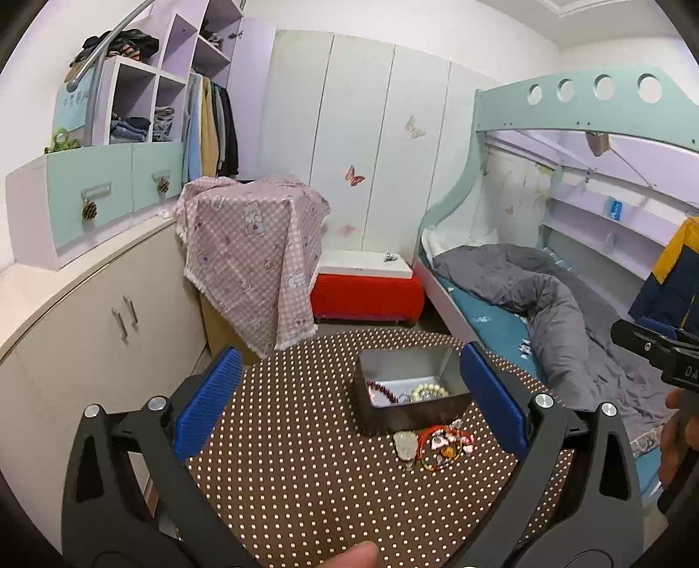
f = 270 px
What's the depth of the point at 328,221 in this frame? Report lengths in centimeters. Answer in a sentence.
The camera is 172.9 cm from the point at 328,221.
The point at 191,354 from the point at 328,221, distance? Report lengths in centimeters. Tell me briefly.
Best guess: 114.5 cm.
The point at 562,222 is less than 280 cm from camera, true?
Yes.
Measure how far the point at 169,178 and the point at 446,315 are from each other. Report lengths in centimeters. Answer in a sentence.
That's roughly 144.7 cm.
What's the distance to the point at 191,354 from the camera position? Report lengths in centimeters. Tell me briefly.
Depth: 103.1 cm.
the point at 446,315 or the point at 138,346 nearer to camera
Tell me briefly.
Should be the point at 138,346.
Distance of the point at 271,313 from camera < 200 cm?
Yes.
